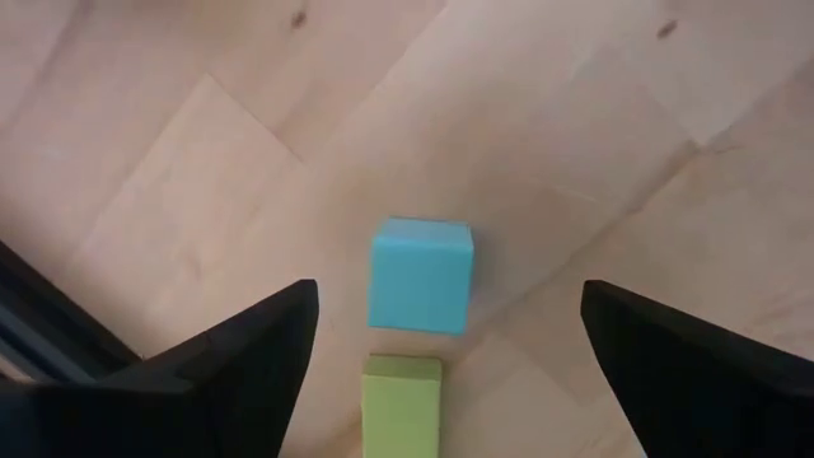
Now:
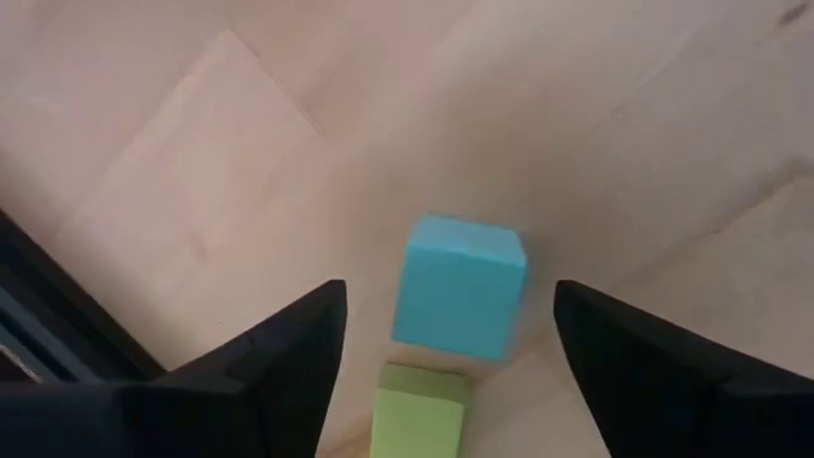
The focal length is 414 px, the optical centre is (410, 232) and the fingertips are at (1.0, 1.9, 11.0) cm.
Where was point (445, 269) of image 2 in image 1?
[405, 260]
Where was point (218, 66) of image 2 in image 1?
[200, 108]
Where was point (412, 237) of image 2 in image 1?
[375, 235]
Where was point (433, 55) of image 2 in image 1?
[386, 80]
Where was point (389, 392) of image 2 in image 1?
[374, 377]
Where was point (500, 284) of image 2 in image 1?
[455, 270]
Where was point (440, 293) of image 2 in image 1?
[403, 280]
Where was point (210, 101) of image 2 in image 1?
[195, 138]
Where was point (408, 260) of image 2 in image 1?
[375, 257]
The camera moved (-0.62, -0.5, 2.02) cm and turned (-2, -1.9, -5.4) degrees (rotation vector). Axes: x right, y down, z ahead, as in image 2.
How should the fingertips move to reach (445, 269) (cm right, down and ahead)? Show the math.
In image 1: (405, 260)
Lens distortion: small
Corrected for the turn = (405, 260) rotated by (2, 1.9, 5.4) degrees = (417, 246)
Parallax in x = 417 - 445 = -28 px
Pixels from centre = 417 - 410 = 7 px
Depth = (focal length · move right - pixels from centre · move ahead) / parallax = (414 · (-0.62) - 7 · 2.02) / (-28) = (-256.68 - 14.14) / (-28) = -270.82 / (-28) = 9.7 cm
Right of the camera = (x - centre x) · depth / focal length = (445 - 410) · 9.7 / 414 = 0.8 cm
Down from the camera = (y - centre y) · depth / focal length = (269 - 232) · 9.7 / 414 = 0.9 cm
Offset = (right, down, depth) - fingertips = (0.8, 0.9, 9.7) - (1.0, 1.9, 11.0) = (-0.2, -1.0, -1.3) cm
Between the fingers? maybe
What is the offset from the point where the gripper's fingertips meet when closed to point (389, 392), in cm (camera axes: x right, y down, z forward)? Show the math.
In image 1: (374, 377)
Lens distortion: small
Corrected for the turn = (374, 377) rotated by (2, 1.9, 5.4) degrees = (376, 357)
Parallax in y = 357 - 392 = -35 px
Pixels from centre = 357 - 232 = 125 px
Depth = (focal length · move down - pixels from centre · move ahead) / parallax = (414 · (-0.5) - 125 · 2.02) / (-35) = (-207 - 252.5) / (-35) = -459.5 / (-35) = 13.1 cm
Right of the camera = (x - centre x) · depth / focal length = (389 - 410) · 13.1 / 414 = -0.7 cm
Down from the camera = (y - centre y) · depth / focal length = (392 - 232) · 13.1 / 414 = 5.1 cm
Offset = (right, down, depth) - fingertips = (-0.7, 5.1, 13.1) - (1.0, 1.9, 11.0) = (-1.7, 3.2, 2.1) cm
Between the fingers? no
